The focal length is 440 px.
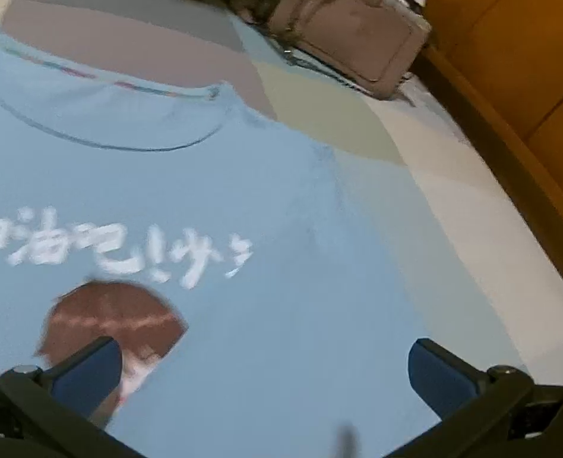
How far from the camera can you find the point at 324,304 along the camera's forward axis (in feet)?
0.810

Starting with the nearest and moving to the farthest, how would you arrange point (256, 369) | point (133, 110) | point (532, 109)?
1. point (256, 369)
2. point (133, 110)
3. point (532, 109)

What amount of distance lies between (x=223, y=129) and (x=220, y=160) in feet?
0.122

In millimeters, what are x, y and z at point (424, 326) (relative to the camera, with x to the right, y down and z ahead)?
(98, 66, 287)

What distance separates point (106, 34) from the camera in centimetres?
31.4

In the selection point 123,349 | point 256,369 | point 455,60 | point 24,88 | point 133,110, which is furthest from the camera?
point 455,60

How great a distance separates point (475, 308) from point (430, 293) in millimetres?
63

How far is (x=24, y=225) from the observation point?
17.3 centimetres

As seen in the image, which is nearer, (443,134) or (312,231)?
(312,231)

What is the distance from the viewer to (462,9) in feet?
2.625

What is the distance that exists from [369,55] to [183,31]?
0.268m

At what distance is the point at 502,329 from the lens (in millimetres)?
353

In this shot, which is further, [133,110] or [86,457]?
[133,110]

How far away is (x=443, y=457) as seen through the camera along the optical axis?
64mm

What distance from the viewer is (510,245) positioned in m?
0.512

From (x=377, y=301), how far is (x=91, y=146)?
0.197 meters

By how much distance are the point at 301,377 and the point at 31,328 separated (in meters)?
0.125

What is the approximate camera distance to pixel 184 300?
0.650ft

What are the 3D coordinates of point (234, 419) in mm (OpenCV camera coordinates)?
(-19, 79, 171)

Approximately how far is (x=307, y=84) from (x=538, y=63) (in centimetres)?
50.5

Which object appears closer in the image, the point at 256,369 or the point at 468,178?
the point at 256,369

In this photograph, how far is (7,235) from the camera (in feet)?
0.543

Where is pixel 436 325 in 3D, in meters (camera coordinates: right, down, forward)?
(0.110, 0.068, 0.296)
